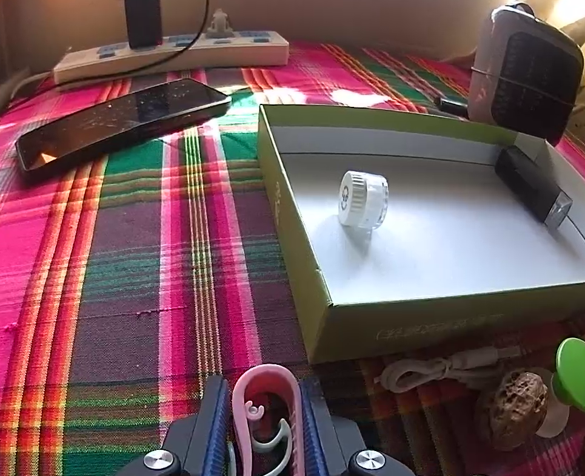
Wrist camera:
Could you estimate how far the box near column 474, row 305 is from the camera? Reply in plain English.
In this image, the depth of the box near column 474, row 305 is roughly 12 centimetres.
Let me know the depth of the white cap near column 363, row 199. Reply in plain English.
The photo places the white cap near column 363, row 199 at a depth of 17 centimetres.
The spot at pixel column 48, row 159 — depth? Reply in plain English.
The estimated depth of the spot at pixel column 48, row 159 from the camera is 20 centimetres.
If I'm looking through this camera, how far away is the spot at pixel column 351, row 265? Reply in plain English.
In camera coordinates, the spot at pixel column 351, row 265 has a depth of 17 centimetres.
Tell me if the pink clip near column 298, row 447 is nearer to the camera than 12 centimetres. Write 1 for yes and 0 for no.
1
Depth of the black block near column 530, row 187 from the viewer? Reply in plain English.
The black block near column 530, row 187 lies at roughly 23 centimetres from the camera.
Determine the distance from the spot at pixel column 518, row 424 to the pink clip near column 298, row 447. Reply in plain English.
The Euclidean distance from the spot at pixel column 518, row 424 to the pink clip near column 298, row 447 measures 8 centimetres.
